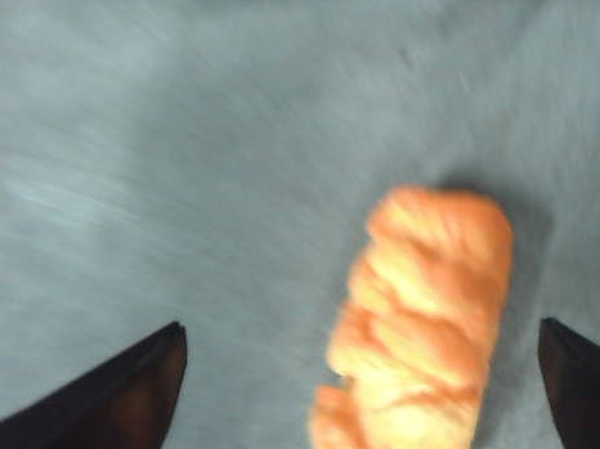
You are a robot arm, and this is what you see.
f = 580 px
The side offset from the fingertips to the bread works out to 19 millimeters to the right.
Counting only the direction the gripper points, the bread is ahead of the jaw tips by 63 millimeters.
